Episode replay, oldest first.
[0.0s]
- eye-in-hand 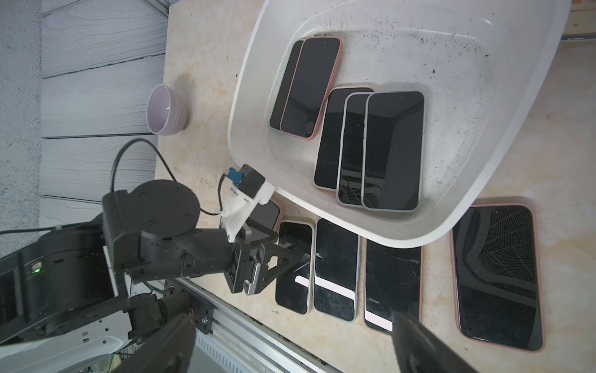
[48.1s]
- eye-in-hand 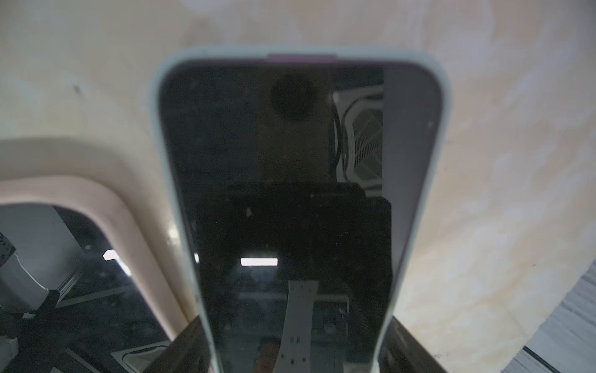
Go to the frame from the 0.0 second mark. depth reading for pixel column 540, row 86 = 0.173 m.
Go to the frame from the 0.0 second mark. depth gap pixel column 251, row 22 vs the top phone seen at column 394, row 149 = 0.153 m.
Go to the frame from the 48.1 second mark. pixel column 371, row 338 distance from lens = 0.089 m.
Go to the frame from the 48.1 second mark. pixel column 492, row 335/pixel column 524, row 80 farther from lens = Pixel column 492, row 335.
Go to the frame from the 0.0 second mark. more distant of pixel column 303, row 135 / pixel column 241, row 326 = Pixel column 241, row 326.
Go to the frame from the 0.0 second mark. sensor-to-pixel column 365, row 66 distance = 0.314 m.
